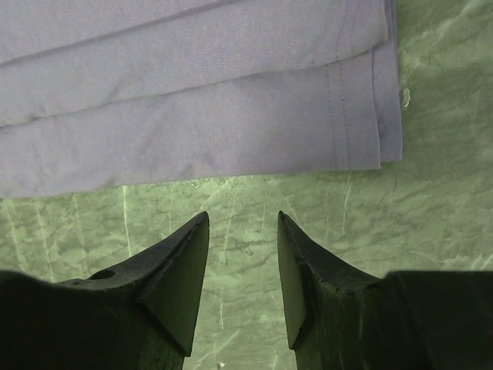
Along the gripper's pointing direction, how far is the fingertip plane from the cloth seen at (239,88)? 6.0 cm
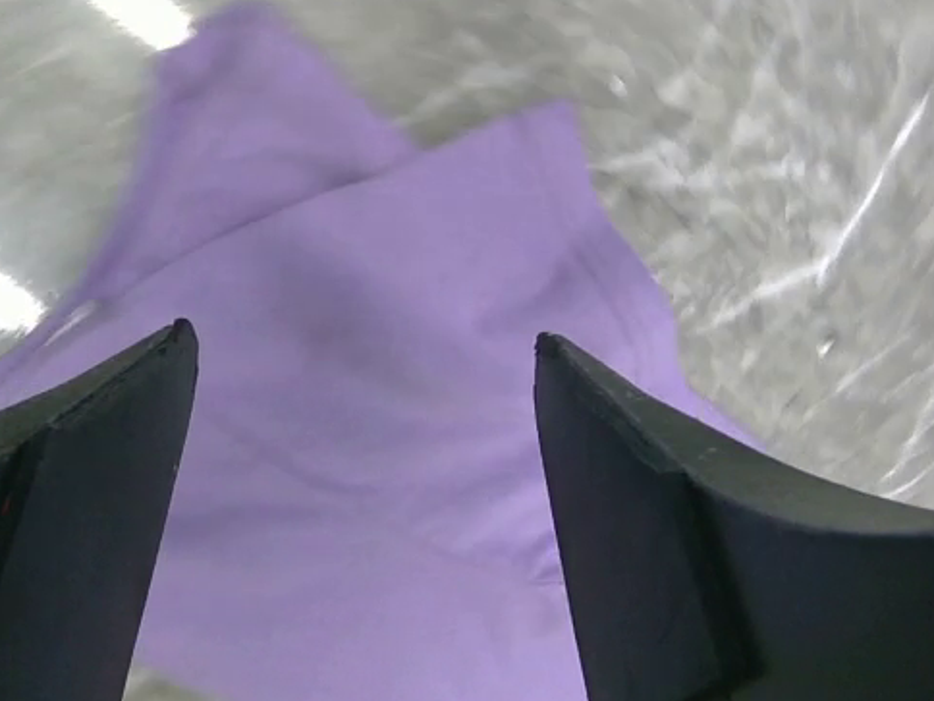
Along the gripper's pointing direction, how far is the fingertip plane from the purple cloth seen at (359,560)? 2.0 cm
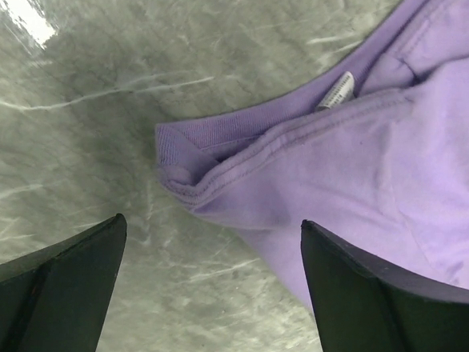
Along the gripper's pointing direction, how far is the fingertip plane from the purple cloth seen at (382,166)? 4.6 cm
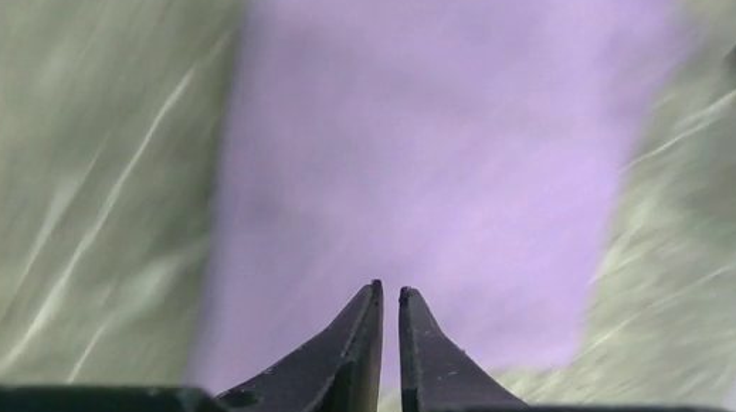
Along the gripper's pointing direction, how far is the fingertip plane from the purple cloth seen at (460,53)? 13.2 cm
